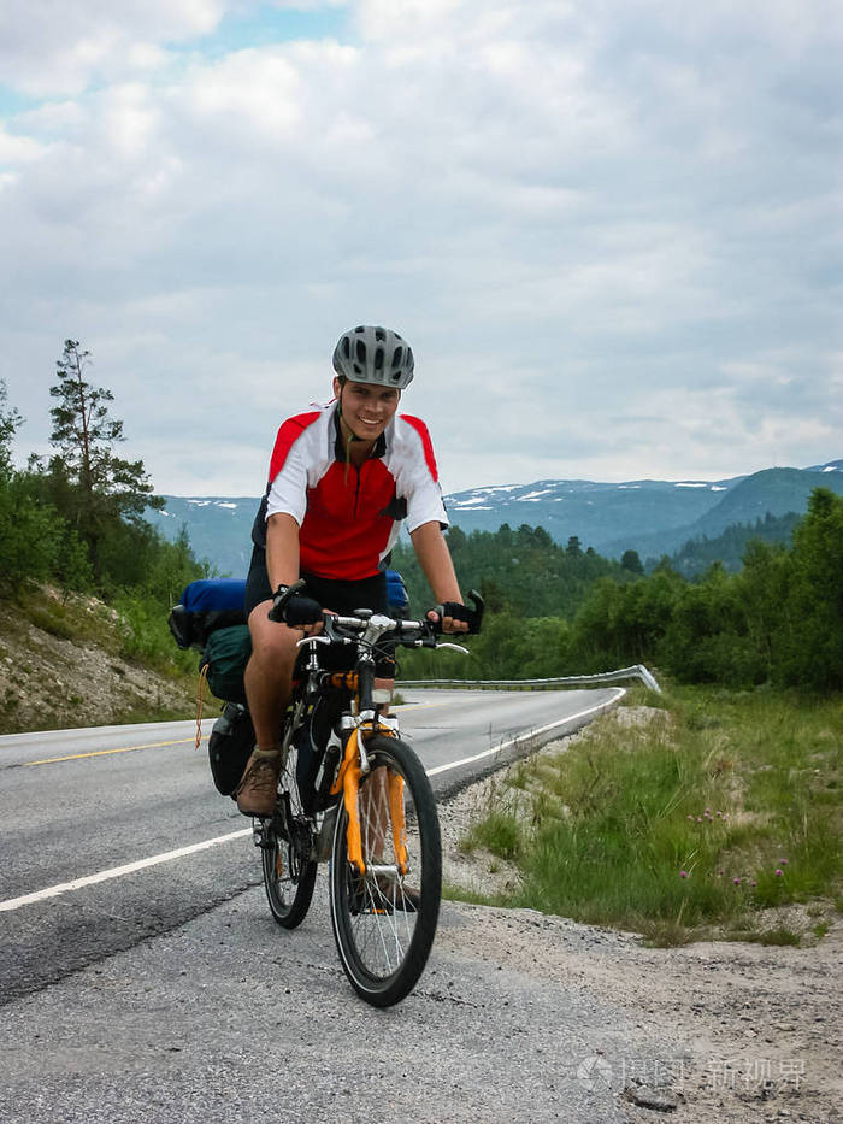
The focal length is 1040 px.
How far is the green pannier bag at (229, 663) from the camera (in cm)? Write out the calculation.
Opposite edges: (239, 623), (229, 703)
Real size ~ 33.2 cm
Apparent size = sqrt((239 - 229)**2 + (703 - 623)**2) = 81 px
Depth = focal length * real size / apparent size = 1040 * 33.2 / 81 = 426.3 cm
